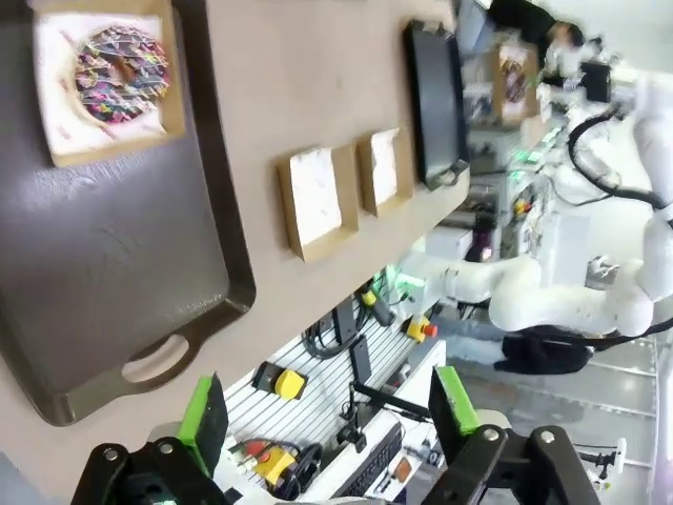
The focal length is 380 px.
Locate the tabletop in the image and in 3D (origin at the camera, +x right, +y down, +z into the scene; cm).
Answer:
(296,95), at (-5.3, -21.9, 48.0)

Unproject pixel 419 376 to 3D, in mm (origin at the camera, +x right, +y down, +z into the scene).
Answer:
(287, 406, 1240)

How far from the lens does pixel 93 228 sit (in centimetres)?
30.2

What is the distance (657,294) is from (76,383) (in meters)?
1.01

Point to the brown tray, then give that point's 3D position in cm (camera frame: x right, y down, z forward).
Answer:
(106, 264), at (-21.8, 0.7, 31.9)

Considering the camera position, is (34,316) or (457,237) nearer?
(34,316)

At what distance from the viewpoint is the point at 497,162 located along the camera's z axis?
210.2 cm

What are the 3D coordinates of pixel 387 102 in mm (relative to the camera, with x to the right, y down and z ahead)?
(96, -284, 656)

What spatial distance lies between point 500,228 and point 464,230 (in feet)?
0.90

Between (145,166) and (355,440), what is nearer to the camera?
(145,166)

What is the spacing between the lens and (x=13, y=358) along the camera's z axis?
0.24 meters

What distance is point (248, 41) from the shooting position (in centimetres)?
40.1

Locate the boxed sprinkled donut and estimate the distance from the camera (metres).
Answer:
(121, 72), 0.258 metres

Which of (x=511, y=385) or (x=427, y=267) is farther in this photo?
(x=511, y=385)

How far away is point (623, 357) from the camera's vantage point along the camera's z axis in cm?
310.3

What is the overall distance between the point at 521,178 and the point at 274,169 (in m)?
2.25

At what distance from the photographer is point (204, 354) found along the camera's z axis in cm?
43.1

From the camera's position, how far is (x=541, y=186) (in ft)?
7.84

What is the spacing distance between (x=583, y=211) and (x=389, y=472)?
204.9 centimetres

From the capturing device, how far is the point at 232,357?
467mm
